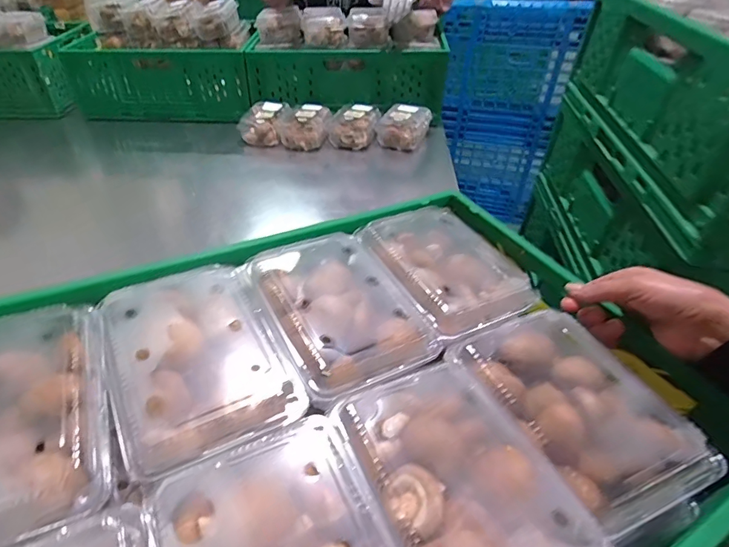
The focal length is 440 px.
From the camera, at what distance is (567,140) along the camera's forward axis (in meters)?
0.989

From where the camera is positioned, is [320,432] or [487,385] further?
[487,385]

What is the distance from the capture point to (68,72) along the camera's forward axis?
128.3 cm

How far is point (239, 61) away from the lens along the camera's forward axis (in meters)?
1.271

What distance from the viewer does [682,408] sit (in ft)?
1.386

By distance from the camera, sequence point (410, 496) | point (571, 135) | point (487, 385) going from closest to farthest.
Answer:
point (410, 496), point (487, 385), point (571, 135)

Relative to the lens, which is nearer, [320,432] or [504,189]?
[320,432]

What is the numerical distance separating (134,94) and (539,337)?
1428 millimetres

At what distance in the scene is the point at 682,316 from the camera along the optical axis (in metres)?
0.391

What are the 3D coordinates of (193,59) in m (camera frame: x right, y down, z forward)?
(-0.517, -0.644, 1.264)

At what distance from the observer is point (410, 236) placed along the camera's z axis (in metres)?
0.525

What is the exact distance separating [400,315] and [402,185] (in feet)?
3.116

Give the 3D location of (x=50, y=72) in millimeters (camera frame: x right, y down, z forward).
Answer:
(-1001, -640, 1288)

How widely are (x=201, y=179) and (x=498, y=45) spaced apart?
4.608 feet

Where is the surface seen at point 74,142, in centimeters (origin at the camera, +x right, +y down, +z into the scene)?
(-99.9, -45.1, 139.9)

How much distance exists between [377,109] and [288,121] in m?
0.260

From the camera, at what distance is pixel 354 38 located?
1.265 m

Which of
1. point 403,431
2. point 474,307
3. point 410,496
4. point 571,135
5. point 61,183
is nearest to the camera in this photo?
point 410,496

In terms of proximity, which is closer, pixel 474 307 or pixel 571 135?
pixel 474 307

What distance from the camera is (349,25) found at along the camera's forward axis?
1256mm

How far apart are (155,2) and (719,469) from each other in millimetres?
1758

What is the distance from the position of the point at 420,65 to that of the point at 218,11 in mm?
685

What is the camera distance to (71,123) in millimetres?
1370
